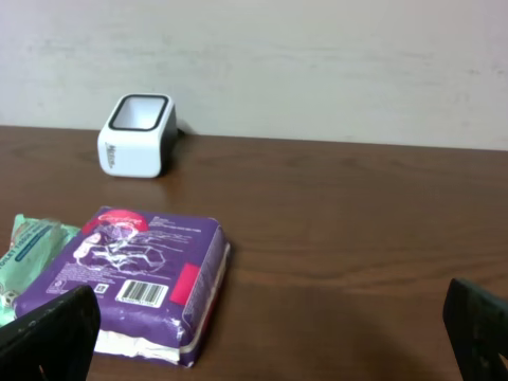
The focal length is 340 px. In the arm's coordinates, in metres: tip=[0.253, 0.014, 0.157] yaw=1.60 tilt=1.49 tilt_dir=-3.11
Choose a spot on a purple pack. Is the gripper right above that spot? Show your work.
Purple pack: pixel (147, 257)
Spot straight below the gripper: below the image
Error right in the image ≈ -0.091 m
Error up in the image ≈ 0.138 m
Image right, in the arm's axes = (cos(yaw), sin(yaw)) = (cos(1.60), sin(1.60)) = (-0.029, 1.000)
Image up, in the arm's axes = (-sin(yaw), cos(yaw)) = (-1.000, -0.029)
Move = error right * image right + error up * image up = -0.091 * (-0.029, 1.000) + 0.138 * (-1.000, -0.029) = (-0.135, -0.095) m
Goal = tip + move = (0.253, 0.014) + (-0.135, -0.095) = (0.118, -0.081) m
Distance to move = sqrt((-0.135)^2 + (-0.095)^2) = 0.165 m
Lined up (within 0.02 m)? 0.165 >= 0.02, so no
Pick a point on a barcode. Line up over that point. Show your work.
Barcode: pixel (140, 292)
Spot straight below the gripper: below the image
Error right in the image ≈ -0.086 m
Error up in the image ≈ 0.105 m
Image right, in the arm's axes = (cos(yaw), sin(yaw)) = (cos(1.60), sin(1.60)) = (-0.029, 1.000)
Image up, in the arm's axes = (-sin(yaw), cos(yaw)) = (-1.000, -0.029)
Move = error right * image right + error up * image up = -0.086 * (-0.029, 1.000) + 0.105 * (-1.000, -0.029) = (-0.103, -0.089) m
Goal = tip + move = (0.253, 0.014) + (-0.103, -0.089) = (0.150, -0.075) m
Distance to move = sqrt((-0.103)^2 + (-0.089)^2) = 0.136 m
Lined up before moving (within 0.02 m)? 0.136 >= 0.02, so no
